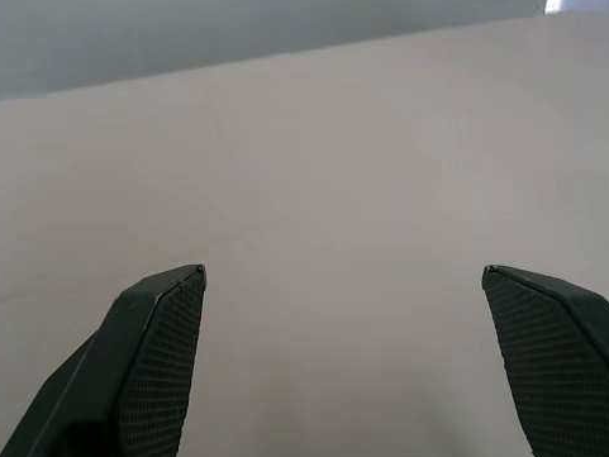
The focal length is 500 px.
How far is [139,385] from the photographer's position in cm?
6.5

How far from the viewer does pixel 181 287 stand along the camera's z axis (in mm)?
84

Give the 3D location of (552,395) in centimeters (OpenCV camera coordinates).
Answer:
(3.9, 2.6, 7.8)

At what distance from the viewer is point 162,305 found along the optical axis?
74 millimetres

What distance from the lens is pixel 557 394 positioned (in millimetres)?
77

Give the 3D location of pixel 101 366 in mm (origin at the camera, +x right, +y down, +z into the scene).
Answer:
(-26, 18, 62)

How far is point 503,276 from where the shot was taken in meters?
0.095

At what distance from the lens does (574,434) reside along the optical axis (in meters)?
0.072

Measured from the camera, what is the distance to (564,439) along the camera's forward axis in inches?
2.94

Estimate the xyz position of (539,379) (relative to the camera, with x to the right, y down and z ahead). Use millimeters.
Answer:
(39, 25, 82)

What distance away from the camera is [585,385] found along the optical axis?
0.069m

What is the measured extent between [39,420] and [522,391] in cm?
7.7

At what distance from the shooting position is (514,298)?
91 millimetres
